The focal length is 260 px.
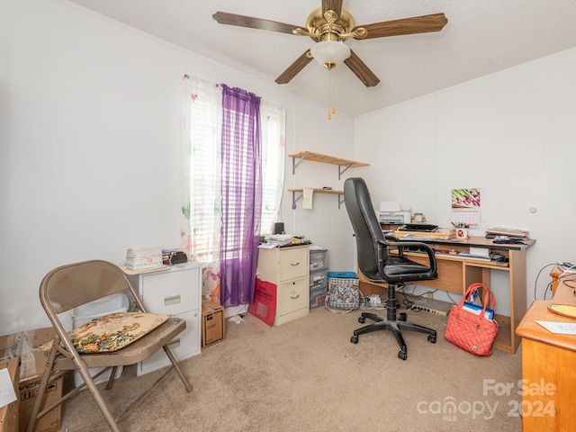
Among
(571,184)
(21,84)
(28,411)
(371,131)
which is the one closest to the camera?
(28,411)

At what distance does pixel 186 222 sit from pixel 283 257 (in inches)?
36.2

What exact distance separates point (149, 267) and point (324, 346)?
142cm

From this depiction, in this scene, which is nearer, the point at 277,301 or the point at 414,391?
the point at 414,391

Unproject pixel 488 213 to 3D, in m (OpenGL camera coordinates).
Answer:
(2.03, 0.02, -2.61)

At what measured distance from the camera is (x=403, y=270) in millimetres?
1942

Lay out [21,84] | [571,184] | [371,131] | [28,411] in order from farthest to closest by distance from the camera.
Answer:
[371,131], [571,184], [21,84], [28,411]

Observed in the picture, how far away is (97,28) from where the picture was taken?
1.83 meters

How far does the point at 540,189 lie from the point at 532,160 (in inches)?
10.8

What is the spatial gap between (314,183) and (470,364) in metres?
2.29

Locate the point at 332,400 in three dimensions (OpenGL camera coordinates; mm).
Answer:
(248, -1030, -1436)

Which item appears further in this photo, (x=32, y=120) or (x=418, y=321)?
(x=418, y=321)

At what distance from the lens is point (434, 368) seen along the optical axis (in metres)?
1.72

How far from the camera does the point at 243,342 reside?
2.08 m

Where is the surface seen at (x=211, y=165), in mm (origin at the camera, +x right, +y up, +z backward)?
(-698, 466, -2365)

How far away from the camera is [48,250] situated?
65.3 inches

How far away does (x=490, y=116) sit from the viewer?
102 inches

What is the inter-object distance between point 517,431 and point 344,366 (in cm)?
88

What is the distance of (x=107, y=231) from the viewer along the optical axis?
1.86 metres

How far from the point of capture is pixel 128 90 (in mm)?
1959

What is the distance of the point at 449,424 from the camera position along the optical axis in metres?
1.28

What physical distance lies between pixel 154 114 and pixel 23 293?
1494 millimetres

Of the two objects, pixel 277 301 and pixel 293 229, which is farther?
pixel 293 229
